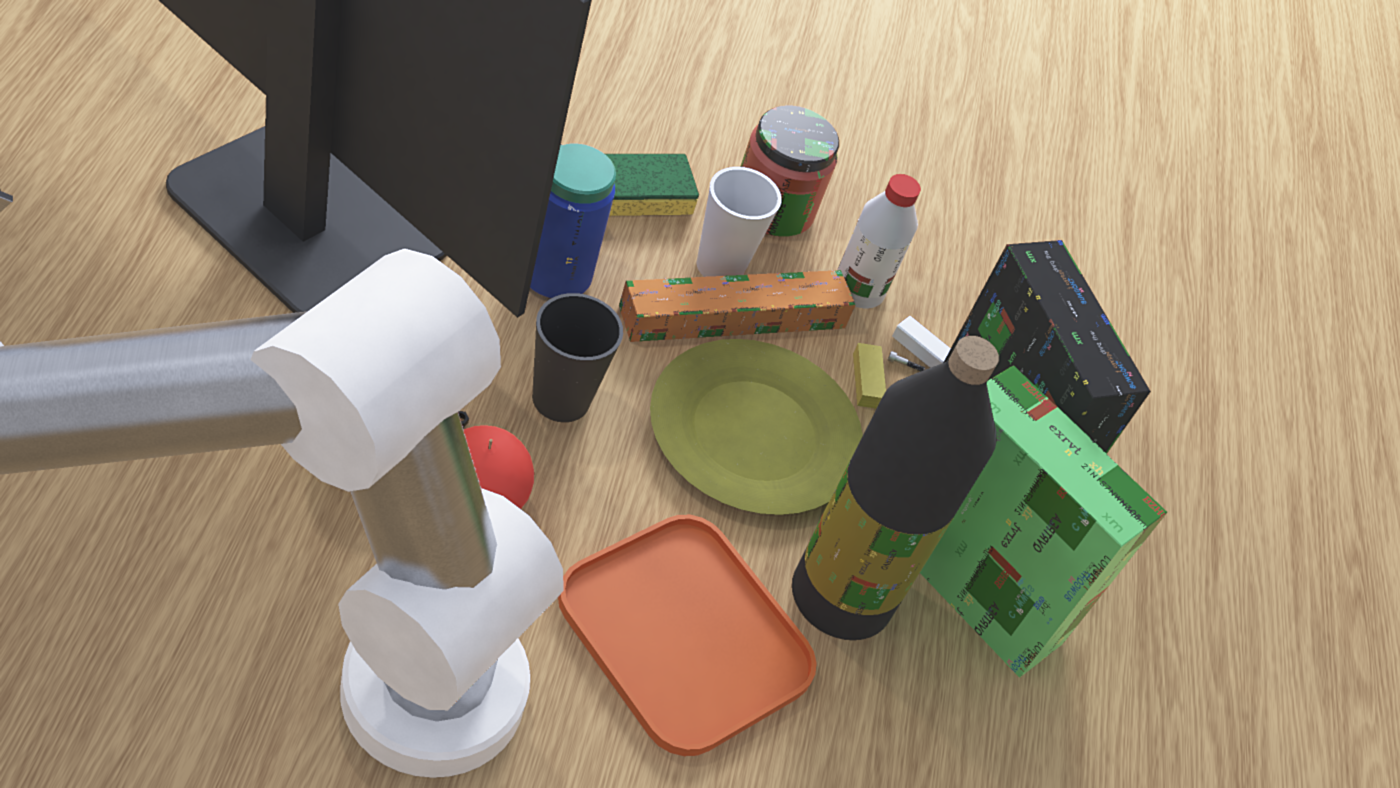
is the camera less than 2 feet away from the spot at column 491, row 733
Yes or no?
No
From where this photo was taken, how far away is the tray @ column 686, row 634?
4.1 feet
For my depth test, please say which of the box @ column 735, row 305 and the bottle @ column 898, row 494 is the farther object.
The box
How far apart are the box @ column 735, row 305 and the sponge @ column 653, row 184 in real space, point to point?
0.5 feet
Figure out whether the spot at column 998, row 504 or the spot at column 829, row 158 is nearer the camera.
The spot at column 998, row 504
Seen from the camera, which is farther off, the spot at column 295, row 74 or the sponge @ column 653, row 184?
The sponge @ column 653, row 184
